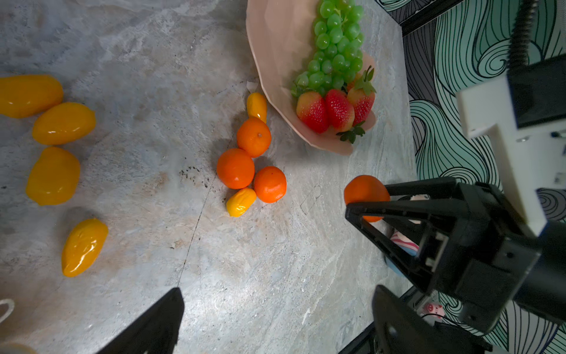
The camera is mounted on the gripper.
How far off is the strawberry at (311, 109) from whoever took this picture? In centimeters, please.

I'd estimate 27.1 centimeters.

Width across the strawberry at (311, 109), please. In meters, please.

0.040 meters

